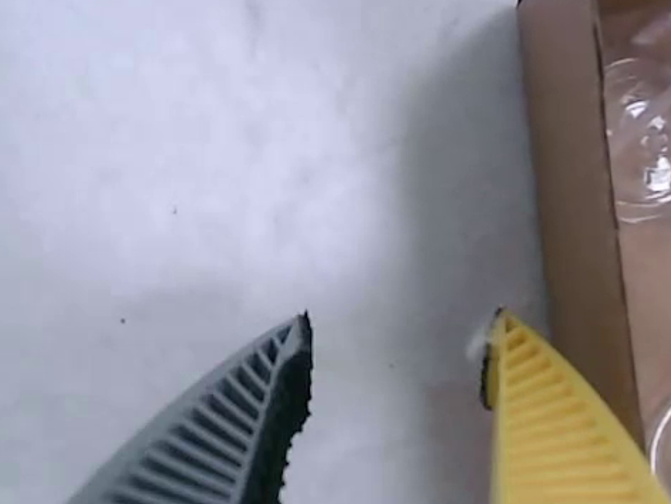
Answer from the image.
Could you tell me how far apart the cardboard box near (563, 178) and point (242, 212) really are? About 75 millimeters
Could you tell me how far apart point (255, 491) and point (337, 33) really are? About 112 millimeters
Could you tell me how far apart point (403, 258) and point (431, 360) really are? About 26 millimeters
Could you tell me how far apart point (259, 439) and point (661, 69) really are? About 129 millimeters
